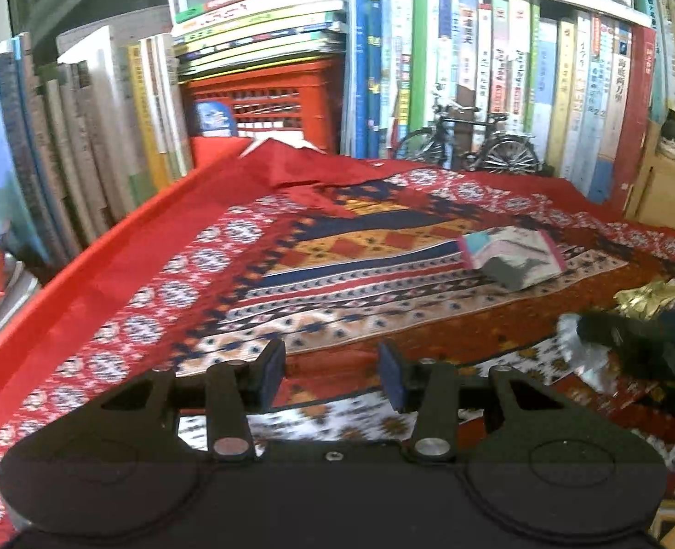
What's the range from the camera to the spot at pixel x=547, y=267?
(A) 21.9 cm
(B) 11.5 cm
(A) 21.9 cm
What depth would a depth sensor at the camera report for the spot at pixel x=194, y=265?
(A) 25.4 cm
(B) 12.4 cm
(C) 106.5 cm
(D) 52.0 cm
(A) 25.4 cm
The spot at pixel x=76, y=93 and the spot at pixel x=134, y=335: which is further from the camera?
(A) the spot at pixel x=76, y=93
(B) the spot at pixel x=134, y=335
(A) the spot at pixel x=76, y=93
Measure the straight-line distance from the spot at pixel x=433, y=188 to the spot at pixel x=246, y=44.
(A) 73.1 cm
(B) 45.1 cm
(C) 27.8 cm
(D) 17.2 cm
(C) 27.8 cm
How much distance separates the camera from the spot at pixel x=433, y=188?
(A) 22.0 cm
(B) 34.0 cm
(B) 34.0 cm
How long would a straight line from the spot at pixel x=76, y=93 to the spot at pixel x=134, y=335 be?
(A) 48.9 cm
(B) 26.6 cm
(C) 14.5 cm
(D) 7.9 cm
(B) 26.6 cm
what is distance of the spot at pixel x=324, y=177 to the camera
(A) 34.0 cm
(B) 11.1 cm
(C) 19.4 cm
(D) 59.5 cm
(A) 34.0 cm
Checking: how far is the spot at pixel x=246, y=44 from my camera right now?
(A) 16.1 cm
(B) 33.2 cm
(B) 33.2 cm
